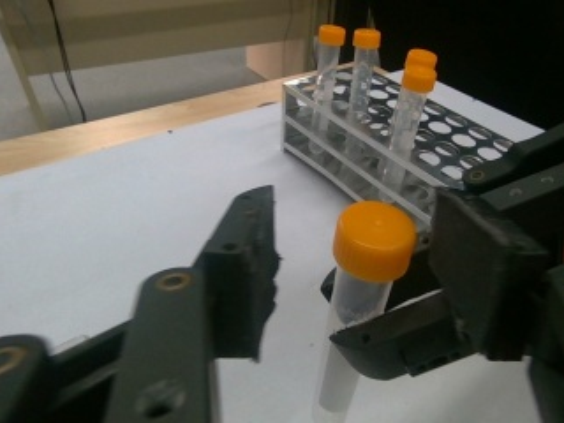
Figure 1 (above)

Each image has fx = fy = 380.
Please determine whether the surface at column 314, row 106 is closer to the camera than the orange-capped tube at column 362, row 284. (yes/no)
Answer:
no
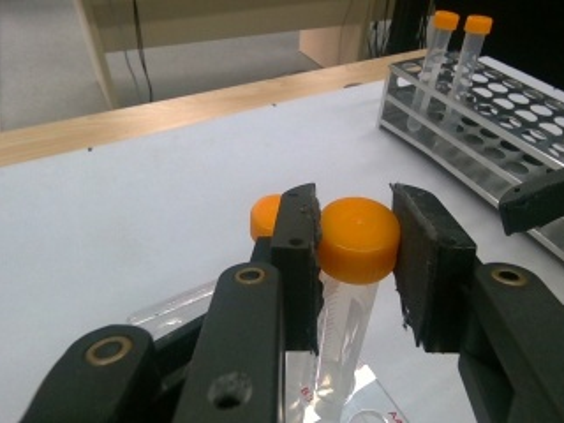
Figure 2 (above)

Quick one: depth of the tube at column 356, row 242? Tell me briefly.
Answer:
Somewhere near 0.093 m.
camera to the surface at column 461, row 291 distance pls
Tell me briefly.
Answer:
0.075 m.
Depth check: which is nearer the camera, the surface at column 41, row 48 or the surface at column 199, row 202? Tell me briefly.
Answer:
The surface at column 199, row 202, it seems.
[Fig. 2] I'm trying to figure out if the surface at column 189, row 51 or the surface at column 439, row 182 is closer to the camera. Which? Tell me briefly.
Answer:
Going with the surface at column 439, row 182.
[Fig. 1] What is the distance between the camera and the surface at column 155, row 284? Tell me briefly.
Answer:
It's roughly 0.075 m from the lens.
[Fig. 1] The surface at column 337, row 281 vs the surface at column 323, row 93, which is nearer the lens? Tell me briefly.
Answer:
The surface at column 337, row 281 is closer.
